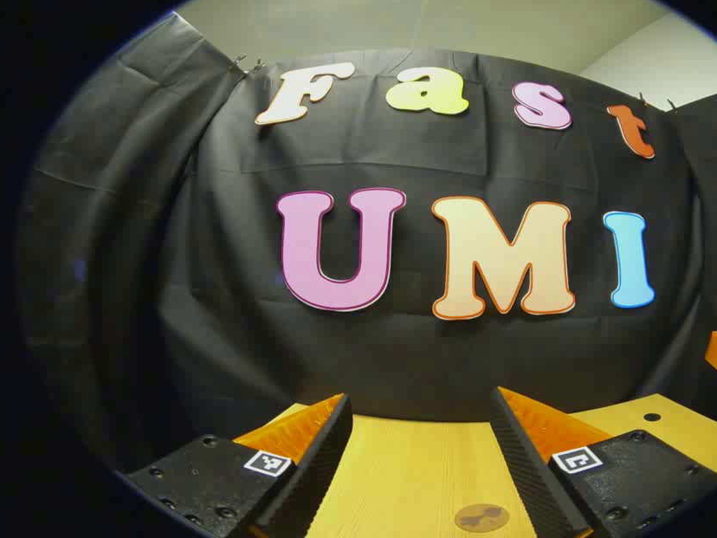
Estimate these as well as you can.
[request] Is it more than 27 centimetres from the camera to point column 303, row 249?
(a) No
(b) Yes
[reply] b
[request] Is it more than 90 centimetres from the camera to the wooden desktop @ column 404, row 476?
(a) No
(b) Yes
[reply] a
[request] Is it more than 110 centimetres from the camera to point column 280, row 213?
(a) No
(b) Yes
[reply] a
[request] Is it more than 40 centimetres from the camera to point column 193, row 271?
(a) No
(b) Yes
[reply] b
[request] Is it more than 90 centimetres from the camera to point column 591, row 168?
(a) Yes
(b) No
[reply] b
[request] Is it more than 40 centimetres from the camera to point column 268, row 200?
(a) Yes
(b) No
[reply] a
